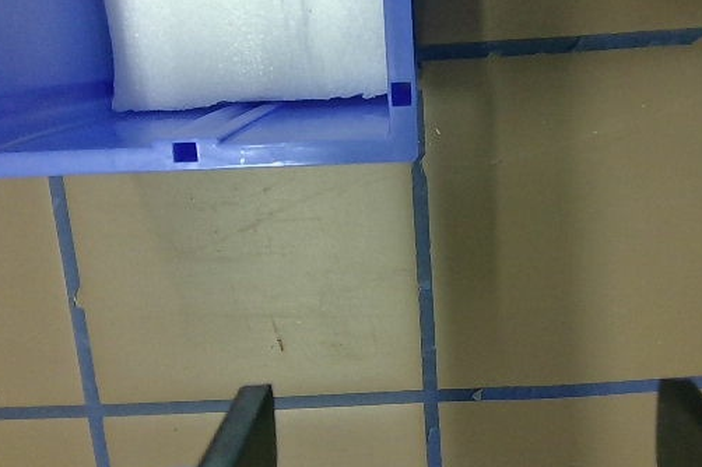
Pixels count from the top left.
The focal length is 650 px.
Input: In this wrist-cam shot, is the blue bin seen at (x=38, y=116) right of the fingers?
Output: No
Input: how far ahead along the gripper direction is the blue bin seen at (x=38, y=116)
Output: About 17.0 cm along the axis.
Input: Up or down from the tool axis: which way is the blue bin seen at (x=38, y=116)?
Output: The gripper should go up.
